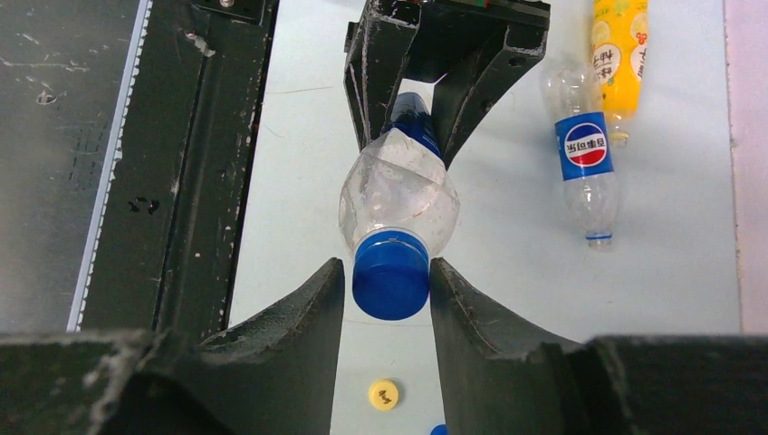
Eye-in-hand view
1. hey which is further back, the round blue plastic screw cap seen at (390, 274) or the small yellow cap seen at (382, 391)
The small yellow cap.
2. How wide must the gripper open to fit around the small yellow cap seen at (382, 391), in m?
0.031 m.
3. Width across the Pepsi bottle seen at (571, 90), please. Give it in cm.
5.7 cm.
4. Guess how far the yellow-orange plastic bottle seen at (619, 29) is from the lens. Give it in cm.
49.8 cm.
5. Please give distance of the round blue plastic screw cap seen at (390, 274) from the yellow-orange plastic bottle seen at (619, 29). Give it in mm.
536 mm.
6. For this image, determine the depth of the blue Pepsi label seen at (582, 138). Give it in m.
0.472 m.
